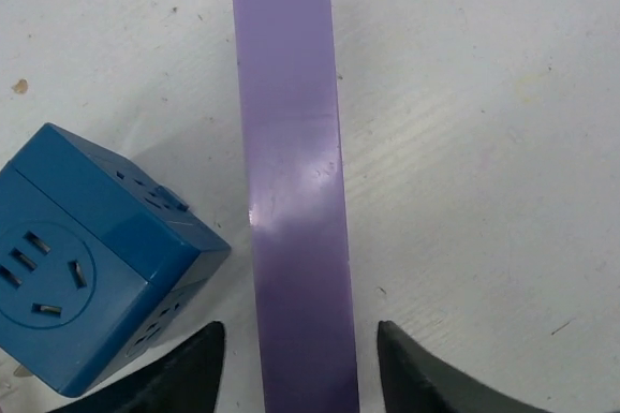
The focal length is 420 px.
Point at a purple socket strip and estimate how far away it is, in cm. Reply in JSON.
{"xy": [292, 211], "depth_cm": 12.9}
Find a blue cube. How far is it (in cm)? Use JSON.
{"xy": [72, 276], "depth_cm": 11.7}
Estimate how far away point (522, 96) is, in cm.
18.0
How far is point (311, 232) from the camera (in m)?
0.13
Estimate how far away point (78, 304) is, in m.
0.12
